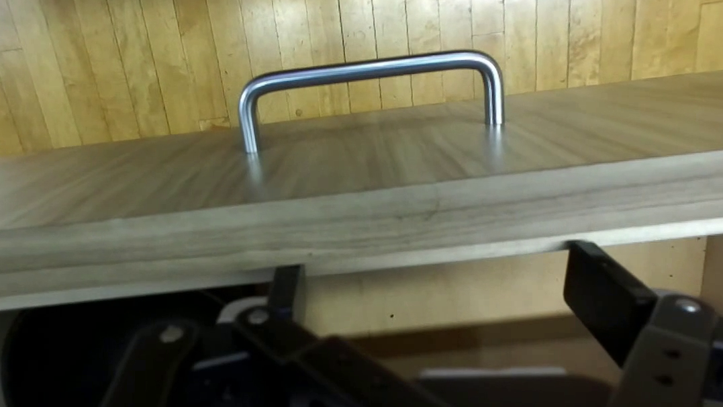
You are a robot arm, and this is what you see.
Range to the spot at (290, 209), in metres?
That's 0.150 metres.
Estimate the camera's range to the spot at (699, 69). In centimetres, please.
The spot at (699, 69) sits about 93.7 centimetres away.
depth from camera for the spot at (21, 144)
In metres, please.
Estimated at 0.920 metres.
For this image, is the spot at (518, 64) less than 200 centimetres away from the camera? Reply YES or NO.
YES.
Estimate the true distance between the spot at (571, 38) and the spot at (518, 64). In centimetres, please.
Straight line: 10.2 centimetres.
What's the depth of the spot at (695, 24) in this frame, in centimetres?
The spot at (695, 24) sits about 91.1 centimetres away.
